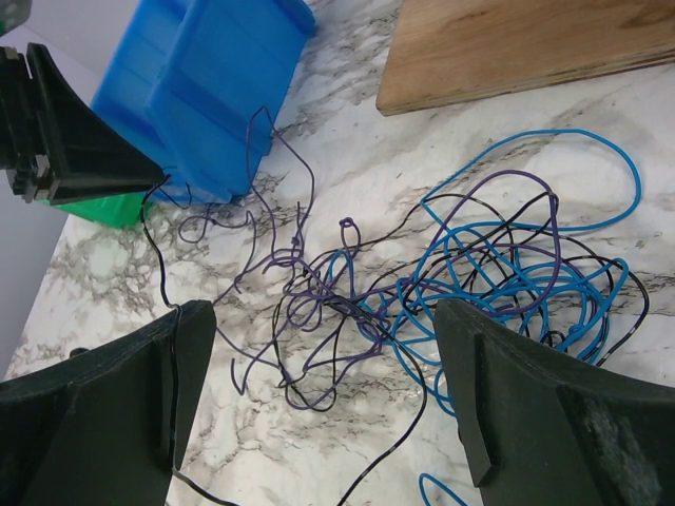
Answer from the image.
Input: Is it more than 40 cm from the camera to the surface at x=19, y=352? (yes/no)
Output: Yes.
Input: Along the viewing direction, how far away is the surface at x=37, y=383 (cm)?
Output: Roughly 7.5 cm from the viewpoint.
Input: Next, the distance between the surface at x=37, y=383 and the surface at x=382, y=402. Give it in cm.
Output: Around 18.7 cm.
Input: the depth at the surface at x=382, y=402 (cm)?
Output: The surface at x=382, y=402 sits about 23.4 cm away.
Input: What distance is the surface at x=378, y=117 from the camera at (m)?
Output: Somewhere near 0.316 m.
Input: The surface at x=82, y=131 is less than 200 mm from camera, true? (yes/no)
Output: No.
